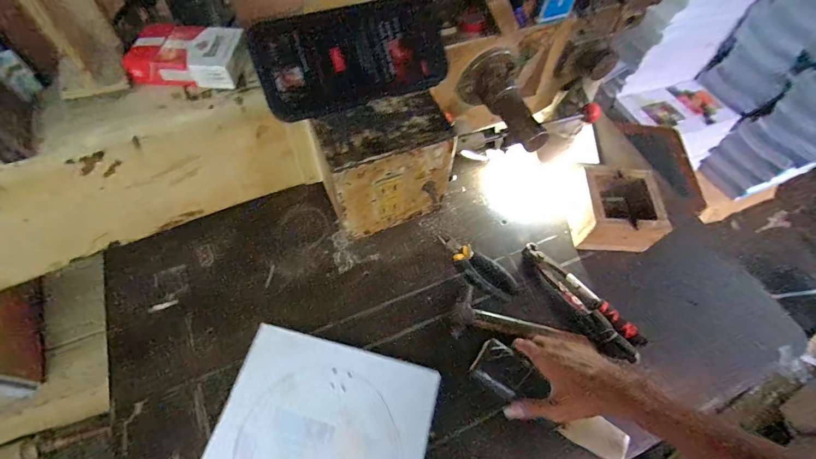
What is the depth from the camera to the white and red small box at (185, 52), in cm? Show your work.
Edges: (124, 54), (248, 63)
True size across the view: about 11.2 cm
Size in pixels = sqrt((248 - 124)^2 + (63 - 54)^2) = 124 px
Focal length: about 370 px
Depth = focal length * true size / size in pixels = 370 * 11.2 / 124 = 33.4 cm
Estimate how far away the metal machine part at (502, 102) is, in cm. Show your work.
Edges: (489, 50), (532, 152)
True size across the view: about 12.3 cm
Size in pixels = sqrt((532 - 489)^2 + (152 - 50)^2) = 111 px
Depth = focal length * true size / size in pixels = 370 * 12.3 / 111 = 41.0 cm
